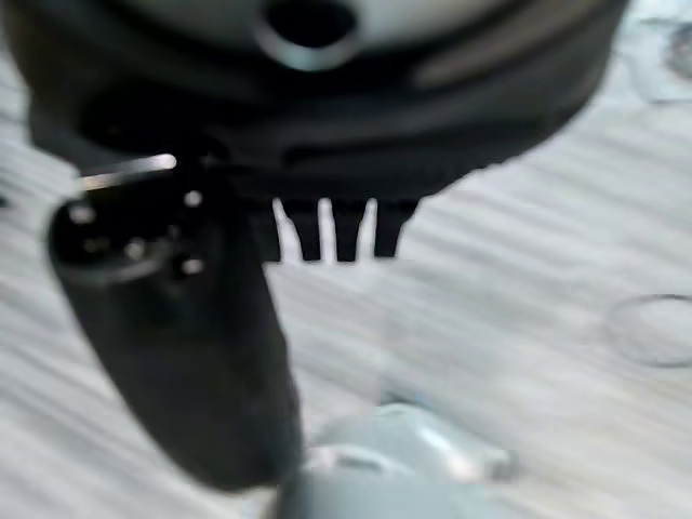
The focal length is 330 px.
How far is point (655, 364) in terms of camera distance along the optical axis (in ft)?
1.818

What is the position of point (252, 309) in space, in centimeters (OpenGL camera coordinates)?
(-2.1, -0.9, -7.3)

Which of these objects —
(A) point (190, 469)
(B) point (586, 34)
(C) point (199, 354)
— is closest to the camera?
(B) point (586, 34)

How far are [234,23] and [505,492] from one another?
668mm

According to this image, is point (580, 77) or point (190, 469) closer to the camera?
point (580, 77)

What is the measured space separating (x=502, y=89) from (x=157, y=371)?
8.0cm

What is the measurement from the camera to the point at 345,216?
10.7 cm

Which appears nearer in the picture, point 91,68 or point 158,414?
point 91,68

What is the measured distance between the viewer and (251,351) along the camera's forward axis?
7.5cm

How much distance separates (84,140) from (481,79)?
2.47 inches

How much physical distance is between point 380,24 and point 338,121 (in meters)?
0.014

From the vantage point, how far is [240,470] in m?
0.092

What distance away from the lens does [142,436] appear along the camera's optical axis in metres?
0.601

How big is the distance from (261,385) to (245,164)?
2.06 inches

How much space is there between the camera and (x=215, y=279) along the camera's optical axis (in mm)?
63

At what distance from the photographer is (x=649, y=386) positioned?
21.53 inches

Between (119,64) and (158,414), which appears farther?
(158,414)

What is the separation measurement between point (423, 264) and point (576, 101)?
0.588 metres

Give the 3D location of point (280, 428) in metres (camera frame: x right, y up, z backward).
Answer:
(-0.019, -0.046, -0.094)

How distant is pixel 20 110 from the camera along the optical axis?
80.6 centimetres

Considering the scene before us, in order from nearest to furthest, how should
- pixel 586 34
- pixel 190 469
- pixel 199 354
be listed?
pixel 586 34 < pixel 199 354 < pixel 190 469

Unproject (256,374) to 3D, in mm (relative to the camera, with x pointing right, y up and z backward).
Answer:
(-22, -25, -78)

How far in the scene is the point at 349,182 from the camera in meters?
0.069
